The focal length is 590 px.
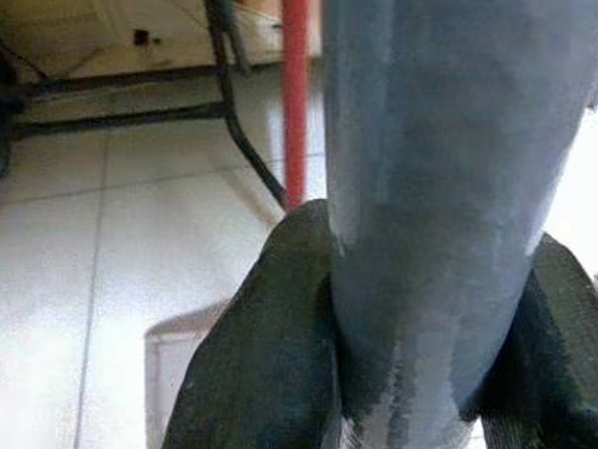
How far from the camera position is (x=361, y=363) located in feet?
0.220

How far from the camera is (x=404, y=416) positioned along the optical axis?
0.233 feet

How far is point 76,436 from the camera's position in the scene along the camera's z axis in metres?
0.826

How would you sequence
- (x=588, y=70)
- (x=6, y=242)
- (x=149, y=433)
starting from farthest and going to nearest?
1. (x=6, y=242)
2. (x=149, y=433)
3. (x=588, y=70)

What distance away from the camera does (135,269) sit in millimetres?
975

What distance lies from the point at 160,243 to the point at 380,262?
3.204ft

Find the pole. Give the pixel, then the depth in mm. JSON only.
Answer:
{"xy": [477, 68], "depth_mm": 48}

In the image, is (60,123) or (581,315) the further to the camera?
(60,123)

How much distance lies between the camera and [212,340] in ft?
0.214

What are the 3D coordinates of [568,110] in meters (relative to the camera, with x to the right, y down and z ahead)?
(0.025, -0.010, 0.052)

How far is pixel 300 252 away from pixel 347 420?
0.98 inches

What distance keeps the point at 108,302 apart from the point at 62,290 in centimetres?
8.3

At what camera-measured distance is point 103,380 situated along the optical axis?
2.845 feet

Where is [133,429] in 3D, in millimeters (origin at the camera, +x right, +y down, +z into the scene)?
(-215, 269, 820)

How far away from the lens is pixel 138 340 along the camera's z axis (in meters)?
0.898

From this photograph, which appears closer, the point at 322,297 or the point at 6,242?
the point at 322,297

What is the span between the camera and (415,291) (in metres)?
0.055
